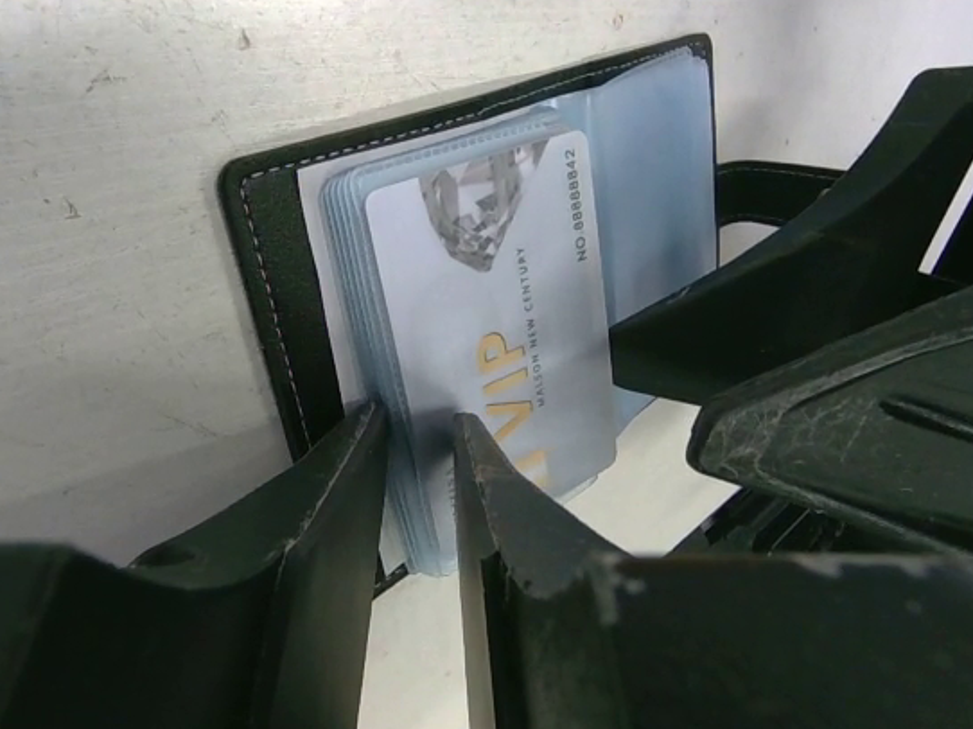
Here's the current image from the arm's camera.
Prompt: quick check: the card holder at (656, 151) left or right of the tool tip
Response: Confirmed: right.

Prompt: remaining end effector advance to the card holder, in inches?
Response: That'd be 3.0 in.

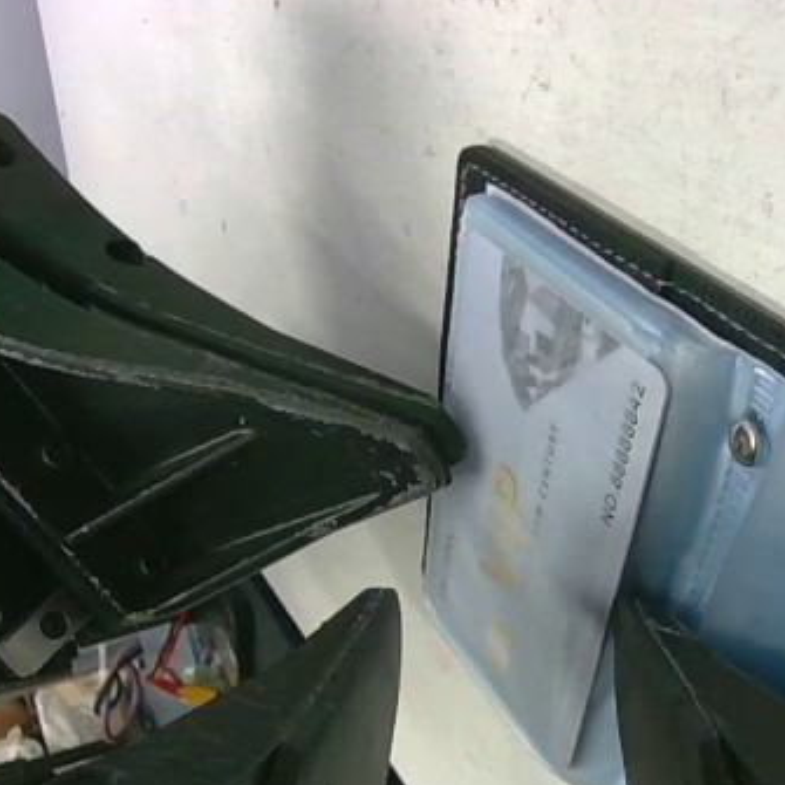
Prompt: remaining end effector advance to the white card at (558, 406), in inches?
Response: That'd be 0.9 in.

